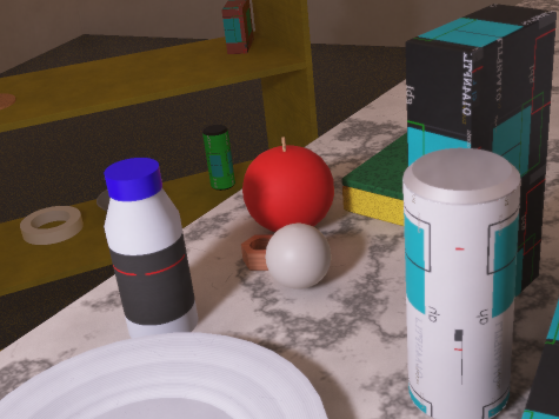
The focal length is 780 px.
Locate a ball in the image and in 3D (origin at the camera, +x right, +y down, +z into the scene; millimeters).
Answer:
(298, 255), at (12, 29, 488)

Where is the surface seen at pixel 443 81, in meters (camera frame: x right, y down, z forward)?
(0.082, -0.064, 0.383)

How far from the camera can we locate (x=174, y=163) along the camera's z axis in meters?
2.610

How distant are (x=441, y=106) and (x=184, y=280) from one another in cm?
18.6

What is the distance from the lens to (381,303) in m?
0.491

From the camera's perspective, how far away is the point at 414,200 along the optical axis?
341 mm

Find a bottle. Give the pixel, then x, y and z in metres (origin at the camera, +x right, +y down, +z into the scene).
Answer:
(148,251), at (-0.073, 0.023, 0.447)

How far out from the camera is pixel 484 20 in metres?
0.411

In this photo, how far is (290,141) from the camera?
167.2 cm

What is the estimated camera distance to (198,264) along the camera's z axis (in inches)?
21.86

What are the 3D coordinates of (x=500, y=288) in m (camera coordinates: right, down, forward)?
(0.102, 0.037, 0.351)

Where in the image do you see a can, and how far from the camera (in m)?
(460, 281), 0.345 m

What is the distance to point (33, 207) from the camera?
2.414m

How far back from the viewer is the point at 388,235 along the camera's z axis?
0.563 meters

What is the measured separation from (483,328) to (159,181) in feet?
0.650
